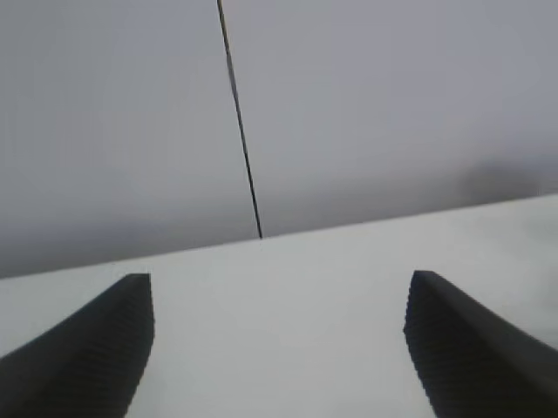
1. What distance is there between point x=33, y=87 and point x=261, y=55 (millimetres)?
Straight line: 243mm.
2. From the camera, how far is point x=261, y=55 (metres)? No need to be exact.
Close to 0.50m.
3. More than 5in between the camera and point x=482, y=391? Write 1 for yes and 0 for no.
0
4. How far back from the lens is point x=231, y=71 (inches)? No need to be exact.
Looks like 20in.
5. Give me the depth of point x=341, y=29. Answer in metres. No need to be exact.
About 0.49m.
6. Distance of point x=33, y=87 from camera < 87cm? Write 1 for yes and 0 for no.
1
